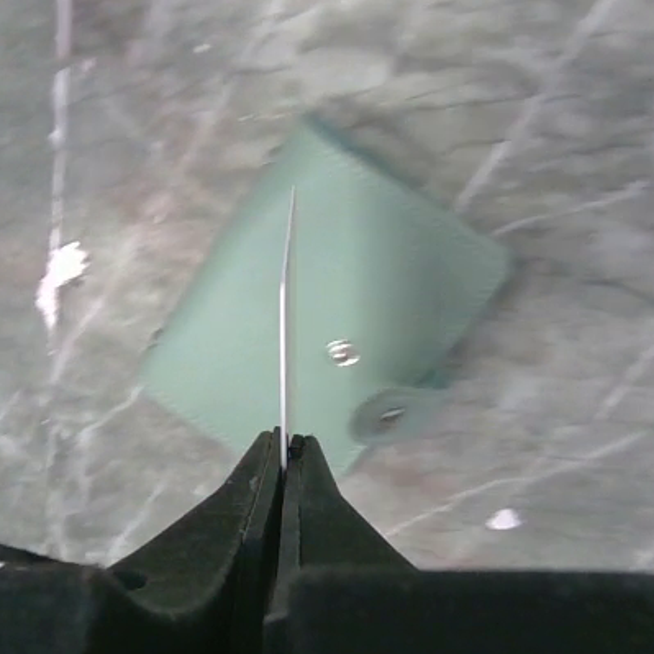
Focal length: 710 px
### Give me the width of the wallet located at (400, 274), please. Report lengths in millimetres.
Approx. 88 mm

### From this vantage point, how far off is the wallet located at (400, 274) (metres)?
Approx. 0.207 m

